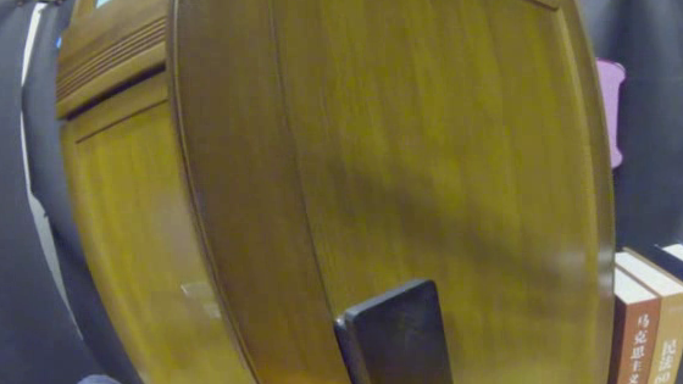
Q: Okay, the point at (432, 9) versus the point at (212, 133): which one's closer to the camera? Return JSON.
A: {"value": "point at (212, 133)"}
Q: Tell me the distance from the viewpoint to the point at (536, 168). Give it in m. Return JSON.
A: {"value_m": 0.204}
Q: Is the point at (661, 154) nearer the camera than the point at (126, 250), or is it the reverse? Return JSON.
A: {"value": "point at (126, 250)"}
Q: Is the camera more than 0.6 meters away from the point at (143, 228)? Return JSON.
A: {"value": false}
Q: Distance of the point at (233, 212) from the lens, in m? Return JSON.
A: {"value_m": 0.118}
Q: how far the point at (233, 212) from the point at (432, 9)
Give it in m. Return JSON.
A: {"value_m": 0.135}
